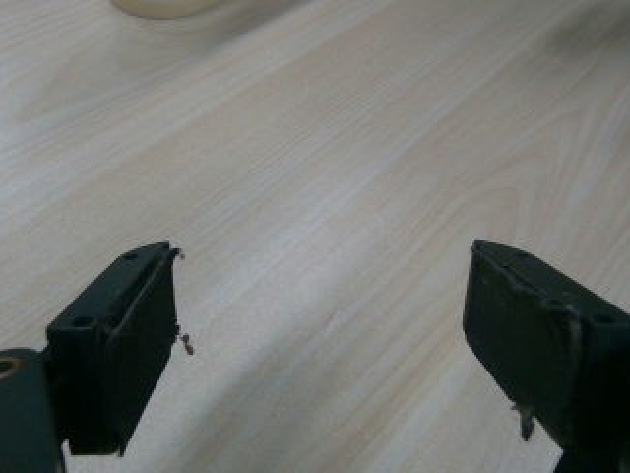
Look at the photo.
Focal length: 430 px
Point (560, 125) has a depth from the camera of 22.3 cm.
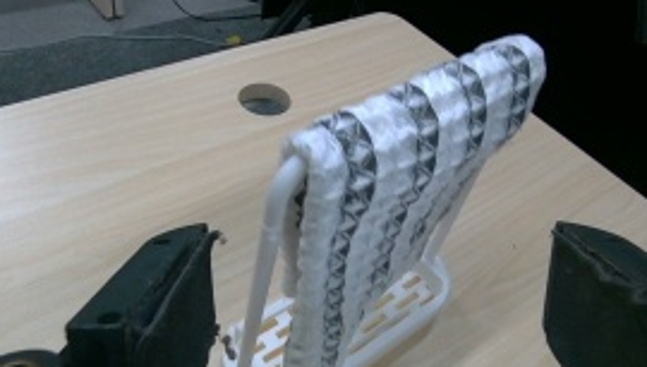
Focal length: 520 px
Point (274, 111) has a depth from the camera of 50.7 cm.
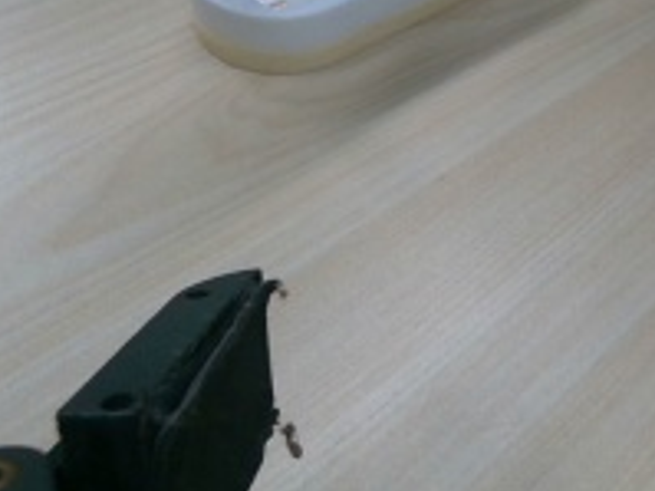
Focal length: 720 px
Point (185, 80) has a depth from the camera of 27.1 cm.
